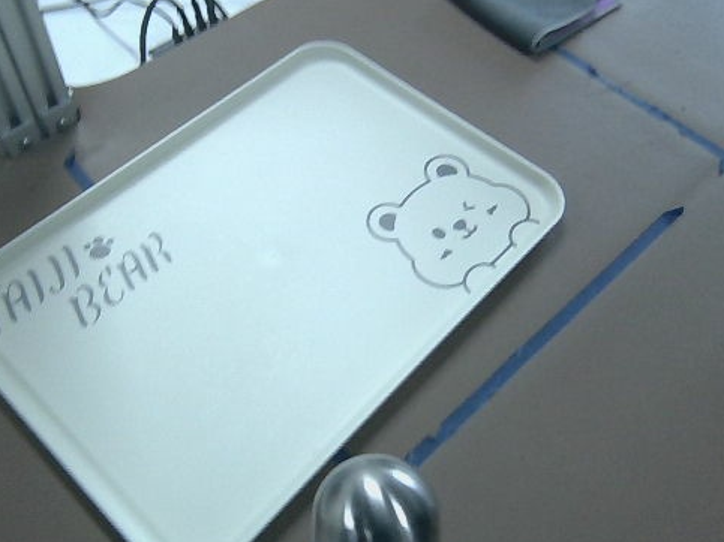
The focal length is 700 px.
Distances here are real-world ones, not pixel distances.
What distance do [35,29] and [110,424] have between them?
284mm

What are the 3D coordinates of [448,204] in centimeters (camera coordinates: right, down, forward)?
(6.6, -5.0, 53.4)

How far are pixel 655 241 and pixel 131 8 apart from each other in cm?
63.6

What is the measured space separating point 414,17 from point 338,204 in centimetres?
23.8

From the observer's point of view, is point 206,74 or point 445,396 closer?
point 445,396

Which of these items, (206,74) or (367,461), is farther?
(206,74)

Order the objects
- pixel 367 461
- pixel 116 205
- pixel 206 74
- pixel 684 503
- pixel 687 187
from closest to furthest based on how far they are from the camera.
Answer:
pixel 367 461 → pixel 684 503 → pixel 116 205 → pixel 687 187 → pixel 206 74

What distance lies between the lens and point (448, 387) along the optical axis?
44.6 cm

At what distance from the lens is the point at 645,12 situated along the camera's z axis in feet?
2.247

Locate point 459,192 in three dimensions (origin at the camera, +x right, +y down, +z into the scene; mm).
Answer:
(74, -60, 541)

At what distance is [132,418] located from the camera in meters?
0.420

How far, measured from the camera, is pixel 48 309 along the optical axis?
46.1 centimetres

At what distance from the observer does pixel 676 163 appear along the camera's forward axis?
0.573 metres

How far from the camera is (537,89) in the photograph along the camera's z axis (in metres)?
0.615

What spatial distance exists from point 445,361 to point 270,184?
0.194m

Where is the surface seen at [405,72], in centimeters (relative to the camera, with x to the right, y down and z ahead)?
(3.8, -17.3, 61.8)

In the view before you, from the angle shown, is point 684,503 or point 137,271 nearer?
point 684,503

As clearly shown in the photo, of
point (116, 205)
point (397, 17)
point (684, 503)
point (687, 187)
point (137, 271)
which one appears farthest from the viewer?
point (397, 17)

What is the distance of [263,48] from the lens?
62.5 cm

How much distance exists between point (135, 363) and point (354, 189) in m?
0.210

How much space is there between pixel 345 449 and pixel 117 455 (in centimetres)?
13.7

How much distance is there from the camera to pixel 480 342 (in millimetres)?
468

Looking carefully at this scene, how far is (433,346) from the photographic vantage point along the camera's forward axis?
457 mm
